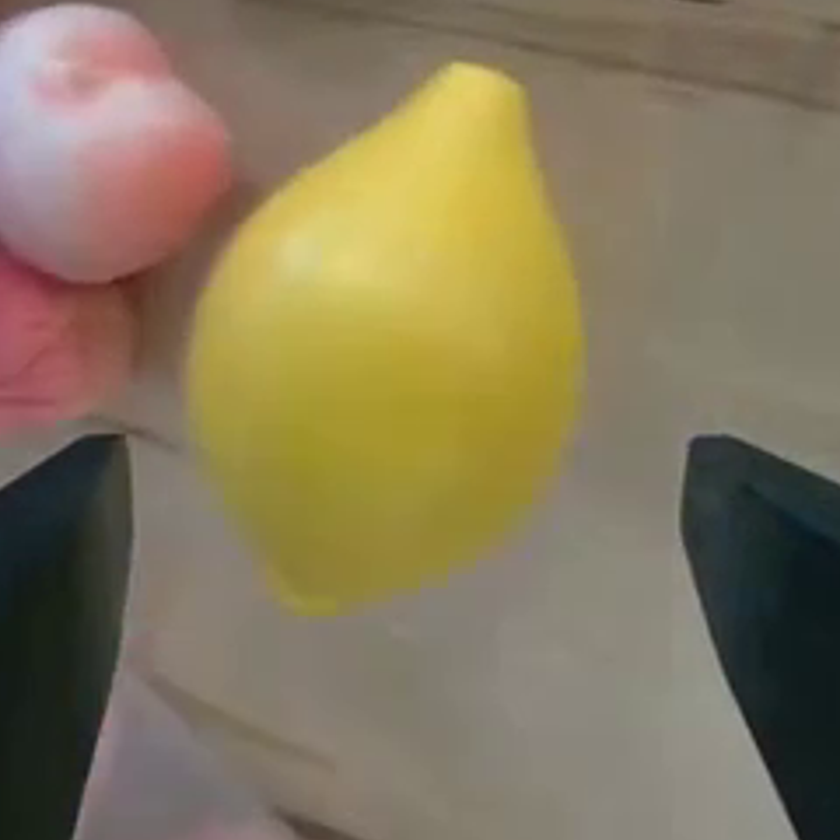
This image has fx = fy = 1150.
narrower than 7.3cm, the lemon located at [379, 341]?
Yep

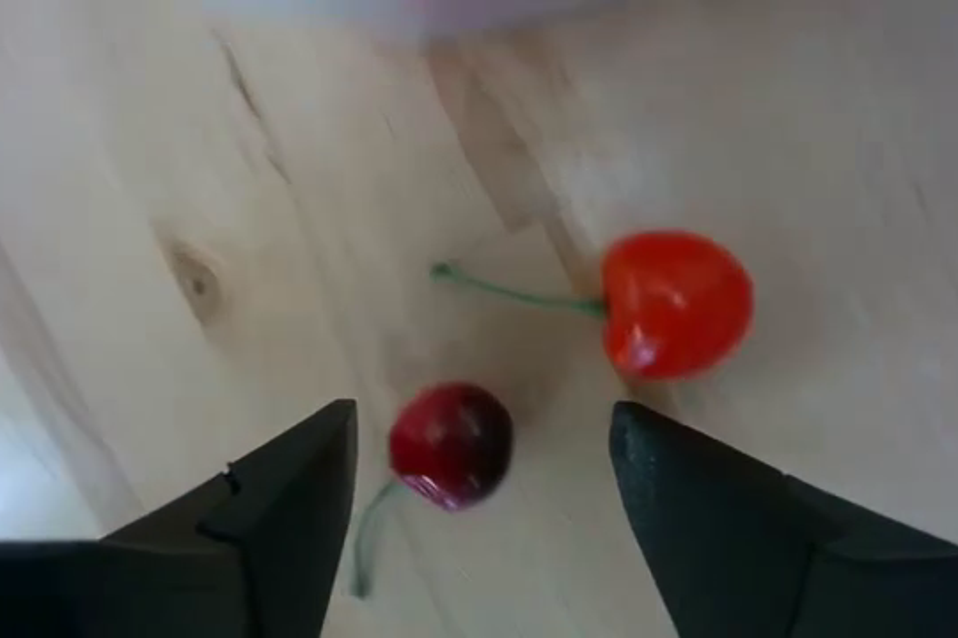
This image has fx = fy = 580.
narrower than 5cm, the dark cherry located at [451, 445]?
Yep

